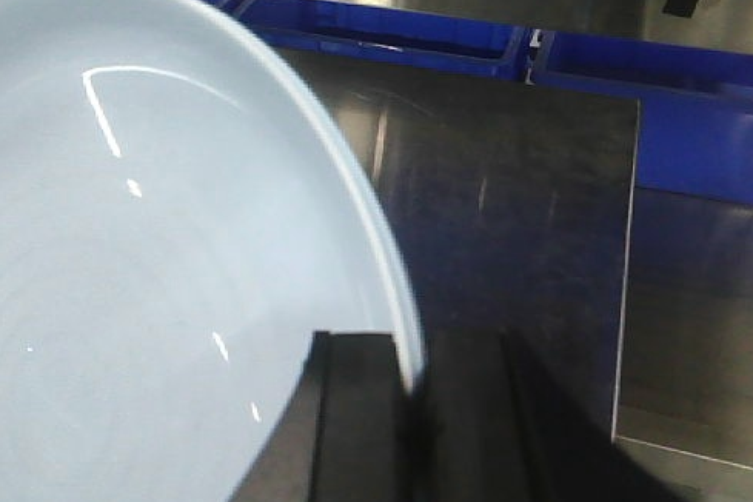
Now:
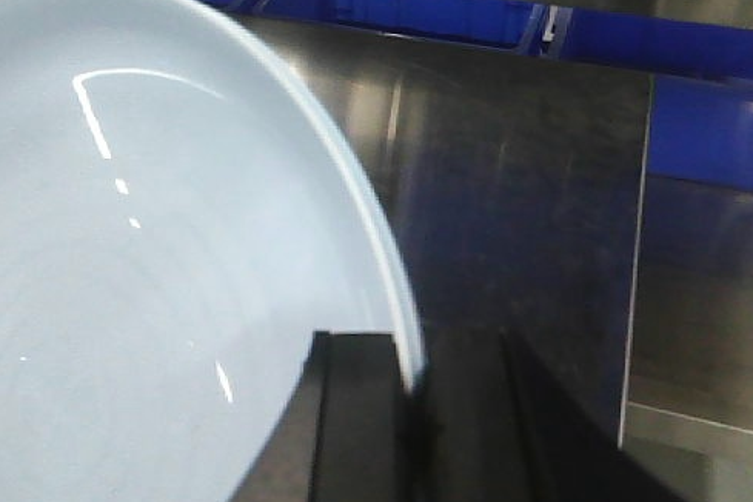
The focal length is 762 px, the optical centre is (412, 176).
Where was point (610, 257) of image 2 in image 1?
[593, 314]
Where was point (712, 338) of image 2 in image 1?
[706, 362]
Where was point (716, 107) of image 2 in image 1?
[709, 119]
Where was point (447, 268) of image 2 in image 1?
hidden
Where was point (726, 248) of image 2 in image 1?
[719, 266]
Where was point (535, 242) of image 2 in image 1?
[510, 296]
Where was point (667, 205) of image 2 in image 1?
[659, 221]
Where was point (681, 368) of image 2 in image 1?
[674, 396]
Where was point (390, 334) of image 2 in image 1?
on the gripper
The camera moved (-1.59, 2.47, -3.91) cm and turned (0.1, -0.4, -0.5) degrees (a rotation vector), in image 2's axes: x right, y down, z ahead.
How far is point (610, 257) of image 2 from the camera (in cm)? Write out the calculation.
In image 1: (593, 314)
Lens distortion: small
Corrected for the turn = (593, 314) rotated by (-0.1, 0.4, 0.5) degrees = (597, 317)
Shift in y = 317 - 257 = 60 px
Pixels from centre = 317 - 176 = 141 px
Depth = (focal length * move down - pixels from centre * move ahead) / shift = (762 * 2.47 - 141 * (-3.91)) / 60 = (1882.14 - (-551.31)) / 60 = 2433.45 / 60 = 40.6 cm
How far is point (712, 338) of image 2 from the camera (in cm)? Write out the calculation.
In image 1: (706, 362)
Lens distortion: small
Corrected for the turn = (706, 362) rotated by (-0.1, 0.4, 0.5) degrees = (711, 367)
Shift in y = 367 - 338 = 29 px
Pixels from centre = 367 - 176 = 191 px
Depth = (focal length * move down - pixels from centre * move ahead) / shift = (762 * 2.47 - 191 * (-3.91)) / 29 = (1882.14 - (-746.81)) / 29 = 2628.95 / 29 = 90.7 cm
